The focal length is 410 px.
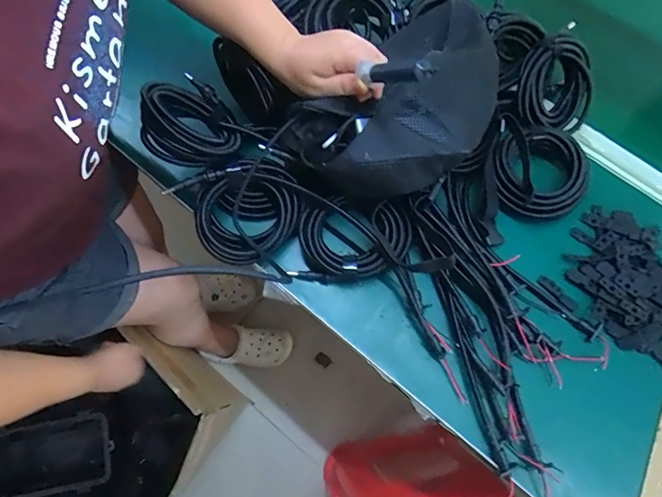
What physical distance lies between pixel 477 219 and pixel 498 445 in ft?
0.834

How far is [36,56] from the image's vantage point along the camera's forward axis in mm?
234

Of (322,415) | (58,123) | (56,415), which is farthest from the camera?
(322,415)

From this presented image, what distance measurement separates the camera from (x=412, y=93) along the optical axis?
45.4cm

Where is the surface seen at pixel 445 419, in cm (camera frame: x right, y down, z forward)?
(12.4, 18.4, 44.6)

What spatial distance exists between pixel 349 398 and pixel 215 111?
0.853 m

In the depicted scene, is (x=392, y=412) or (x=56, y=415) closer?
(x=56, y=415)

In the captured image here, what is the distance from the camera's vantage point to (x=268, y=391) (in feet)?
3.712

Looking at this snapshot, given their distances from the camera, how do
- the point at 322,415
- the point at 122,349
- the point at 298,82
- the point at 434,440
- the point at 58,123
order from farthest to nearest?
the point at 322,415, the point at 434,440, the point at 122,349, the point at 298,82, the point at 58,123

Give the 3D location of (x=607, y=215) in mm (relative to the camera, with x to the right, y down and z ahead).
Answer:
(348, -42, 522)

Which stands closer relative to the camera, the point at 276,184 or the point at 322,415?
the point at 276,184

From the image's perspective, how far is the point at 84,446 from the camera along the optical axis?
670 mm

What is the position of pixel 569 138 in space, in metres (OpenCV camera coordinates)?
(0.303, -0.139, 0.527)

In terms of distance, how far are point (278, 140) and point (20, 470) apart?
0.634 m

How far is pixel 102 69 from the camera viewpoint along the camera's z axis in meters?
0.281

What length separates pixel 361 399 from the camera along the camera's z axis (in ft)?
3.617

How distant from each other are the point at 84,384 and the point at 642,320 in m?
0.634

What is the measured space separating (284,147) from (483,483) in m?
0.692

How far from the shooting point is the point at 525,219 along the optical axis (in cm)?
51.8

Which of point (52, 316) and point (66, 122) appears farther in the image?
point (52, 316)

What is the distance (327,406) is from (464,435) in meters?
0.723

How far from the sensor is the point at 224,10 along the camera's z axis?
0.422 meters

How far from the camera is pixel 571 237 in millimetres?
517
